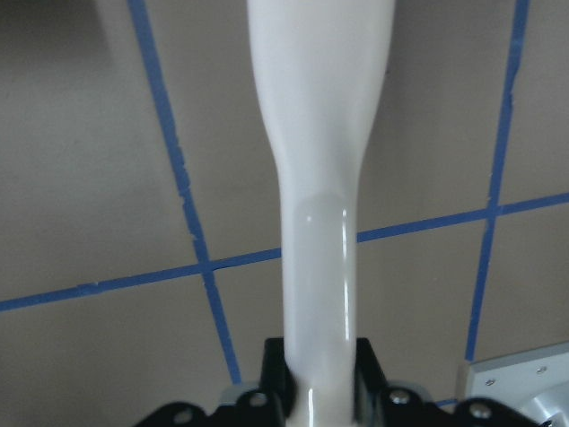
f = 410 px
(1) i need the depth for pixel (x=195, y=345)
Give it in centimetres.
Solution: It's about 39.9cm away.
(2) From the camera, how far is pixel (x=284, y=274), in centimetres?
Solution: 12.5cm or so.
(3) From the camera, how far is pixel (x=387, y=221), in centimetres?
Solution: 35.3cm.
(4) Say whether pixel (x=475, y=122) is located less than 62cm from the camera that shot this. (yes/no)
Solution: yes
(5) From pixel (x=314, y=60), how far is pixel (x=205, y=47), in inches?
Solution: The distance is about 7.3in.
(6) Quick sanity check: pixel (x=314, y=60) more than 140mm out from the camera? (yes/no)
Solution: no
